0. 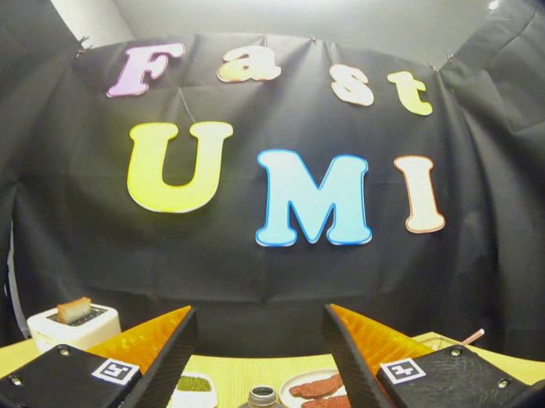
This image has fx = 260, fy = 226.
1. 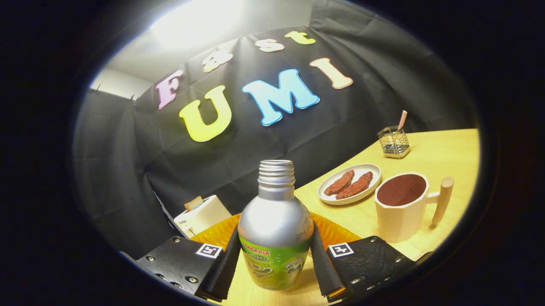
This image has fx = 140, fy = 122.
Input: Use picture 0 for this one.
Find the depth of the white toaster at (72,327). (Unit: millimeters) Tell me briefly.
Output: Somewhere near 268 millimetres.
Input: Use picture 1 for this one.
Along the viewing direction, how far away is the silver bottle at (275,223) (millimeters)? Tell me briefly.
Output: Depth: 88 millimetres.
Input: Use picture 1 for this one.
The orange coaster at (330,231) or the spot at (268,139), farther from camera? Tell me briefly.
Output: I think the spot at (268,139).
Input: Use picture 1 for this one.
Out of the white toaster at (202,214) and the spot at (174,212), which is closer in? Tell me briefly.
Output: The white toaster at (202,214), I think.
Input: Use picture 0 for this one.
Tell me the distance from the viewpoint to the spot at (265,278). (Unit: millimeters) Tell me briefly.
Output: Somewhere near 587 millimetres.
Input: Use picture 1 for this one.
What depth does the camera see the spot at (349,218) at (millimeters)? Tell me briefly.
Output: Roughly 221 millimetres.
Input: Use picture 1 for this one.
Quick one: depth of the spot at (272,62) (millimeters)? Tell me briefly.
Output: That's 610 millimetres.
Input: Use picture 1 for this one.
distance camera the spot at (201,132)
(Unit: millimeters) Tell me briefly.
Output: That's 594 millimetres.
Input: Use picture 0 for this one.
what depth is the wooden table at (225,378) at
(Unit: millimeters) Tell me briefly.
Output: It's roughly 346 millimetres from the lens.
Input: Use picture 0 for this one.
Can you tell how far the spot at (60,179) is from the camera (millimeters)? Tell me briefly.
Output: It's about 561 millimetres away.
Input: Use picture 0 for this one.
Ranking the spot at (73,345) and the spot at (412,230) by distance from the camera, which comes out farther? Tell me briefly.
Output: The spot at (412,230) is the farther one.
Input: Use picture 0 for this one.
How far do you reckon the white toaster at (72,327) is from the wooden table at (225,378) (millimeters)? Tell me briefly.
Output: Around 281 millimetres, point to point.
